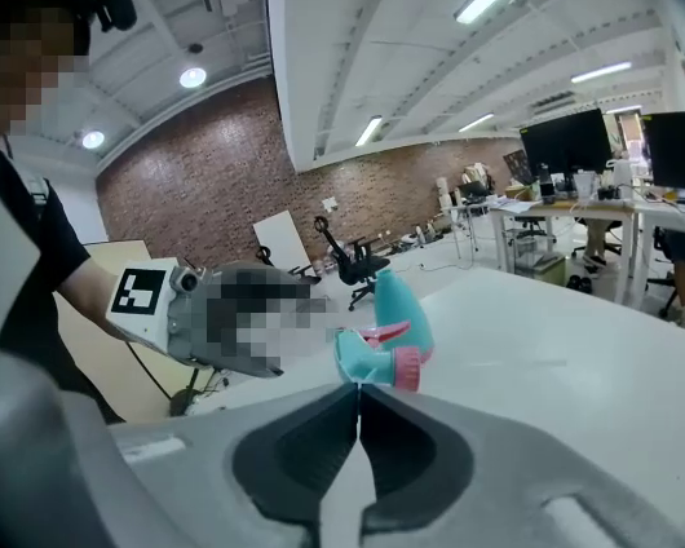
Say the depth of pixel <273, 300>. Give it in meters. Number only.
=> 0.20
Which is at less depth: pixel <495, 325> or pixel <215, 350>?
=> pixel <215, 350>
Please report the distance between the lens and pixel <427, 283>. Give it in meters. Number only.
=> 2.12
does the camera sit more than 10 m from pixel <400, 222>
(Y/N)
=> N
How distant is pixel <273, 300> from pixel <427, 283>? Give it in meters. Number only.
=> 2.19
What's the z-distance of pixel <505, 173> from the camera? Give it in meters. Number only.
=> 4.88
Give me the range from the camera to pixel <388, 200>. Give it in meters. Number only.
=> 4.55
